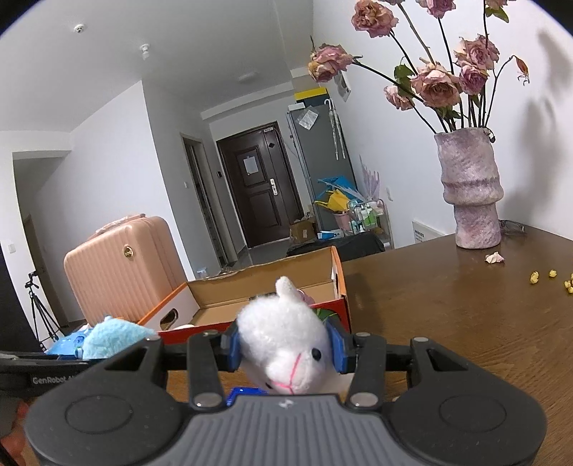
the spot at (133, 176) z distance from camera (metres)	2.52
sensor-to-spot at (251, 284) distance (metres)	0.54
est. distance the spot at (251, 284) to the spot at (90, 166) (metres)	3.30
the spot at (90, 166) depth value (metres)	2.49
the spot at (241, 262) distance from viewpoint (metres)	4.04
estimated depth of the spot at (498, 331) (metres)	0.23
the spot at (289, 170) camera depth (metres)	4.55
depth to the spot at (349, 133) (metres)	2.37
